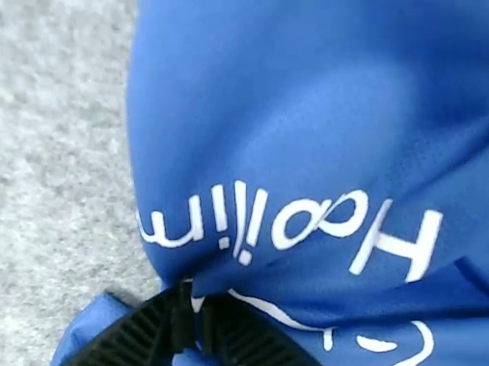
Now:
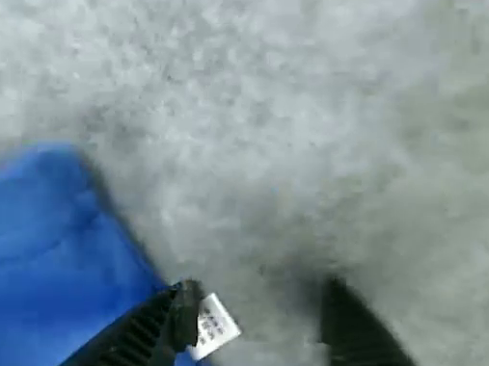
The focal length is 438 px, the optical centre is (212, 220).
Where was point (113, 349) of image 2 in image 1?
on the gripper
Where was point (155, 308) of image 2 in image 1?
on the gripper
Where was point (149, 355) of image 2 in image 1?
on the gripper
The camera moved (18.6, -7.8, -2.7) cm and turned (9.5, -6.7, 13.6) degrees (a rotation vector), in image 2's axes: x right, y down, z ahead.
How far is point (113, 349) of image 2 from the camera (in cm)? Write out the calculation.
Match in image 1: it moves with the camera, so can't triangulate
Estimated depth: about 9.8 cm
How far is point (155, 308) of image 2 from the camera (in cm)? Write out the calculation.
Match in image 1: it moves with the camera, so can't triangulate
Estimated depth: about 11.2 cm
